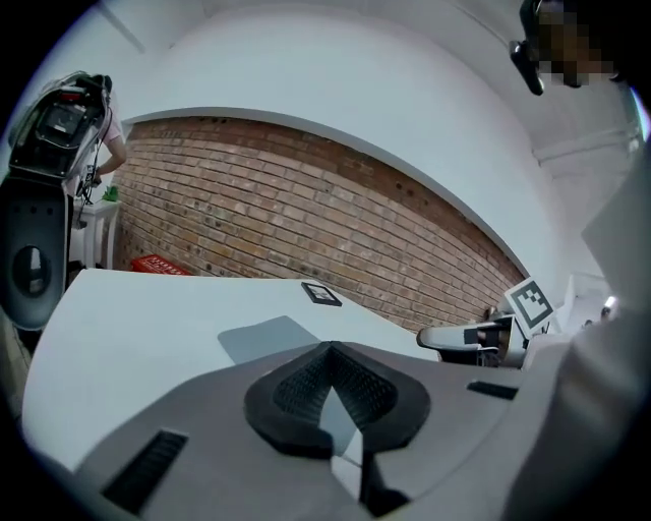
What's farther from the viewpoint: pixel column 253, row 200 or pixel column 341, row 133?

Probably pixel column 253, row 200.

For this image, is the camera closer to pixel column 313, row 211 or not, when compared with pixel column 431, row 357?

No

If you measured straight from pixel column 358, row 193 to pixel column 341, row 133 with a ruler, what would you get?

Approximately 11.6 inches.

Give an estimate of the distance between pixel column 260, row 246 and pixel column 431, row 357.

Straight line: 32.1 inches.

